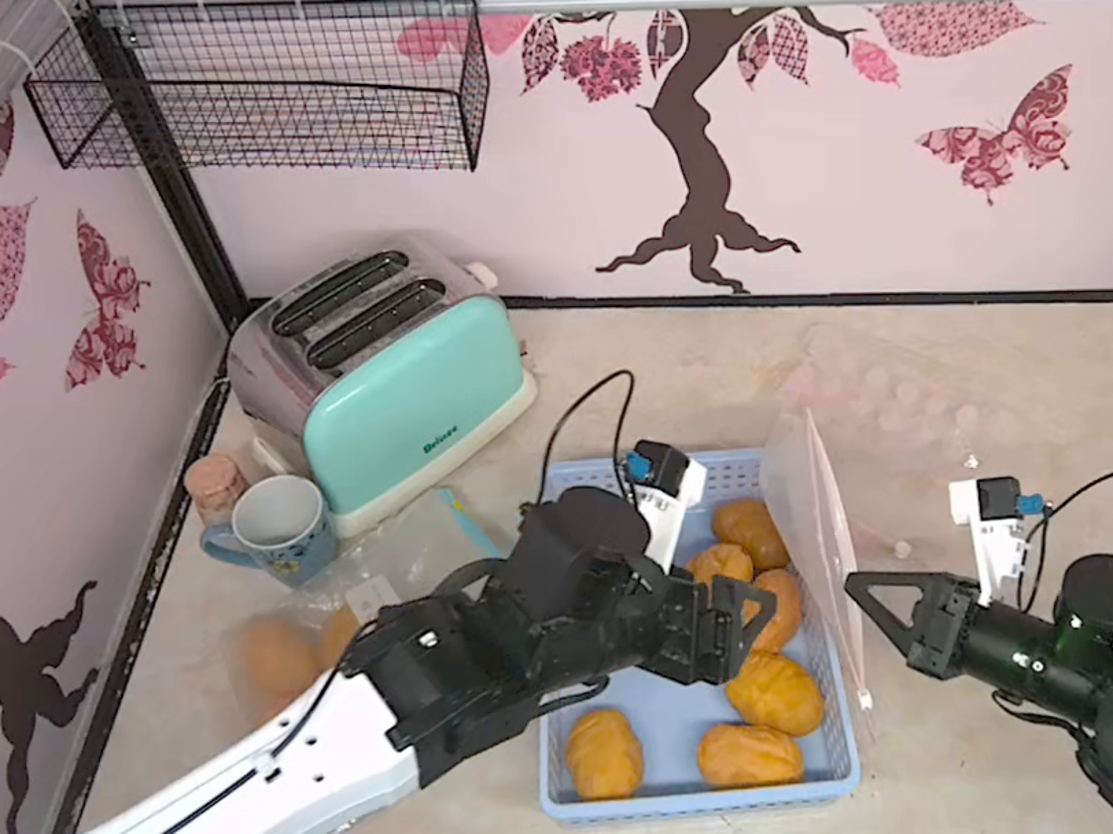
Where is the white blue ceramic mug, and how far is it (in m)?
(279, 527), 0.973 m
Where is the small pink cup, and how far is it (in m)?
(214, 482), 0.932 m
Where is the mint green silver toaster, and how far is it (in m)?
(376, 369), 0.926 m
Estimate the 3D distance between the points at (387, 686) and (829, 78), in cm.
80.7
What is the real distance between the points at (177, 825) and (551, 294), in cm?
89.3
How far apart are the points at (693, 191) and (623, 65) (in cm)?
18.2
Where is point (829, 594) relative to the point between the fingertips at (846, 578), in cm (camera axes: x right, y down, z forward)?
-1.3, 1.2, -0.1
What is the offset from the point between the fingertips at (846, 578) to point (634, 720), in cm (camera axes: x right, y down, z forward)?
-16.6, 15.1, 12.6
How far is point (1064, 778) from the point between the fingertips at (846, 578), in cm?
30.3
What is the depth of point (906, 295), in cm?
127.7
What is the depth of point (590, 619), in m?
0.552
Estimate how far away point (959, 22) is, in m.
1.013
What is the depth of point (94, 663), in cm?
97.9
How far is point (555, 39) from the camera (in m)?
1.014
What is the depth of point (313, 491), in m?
0.943
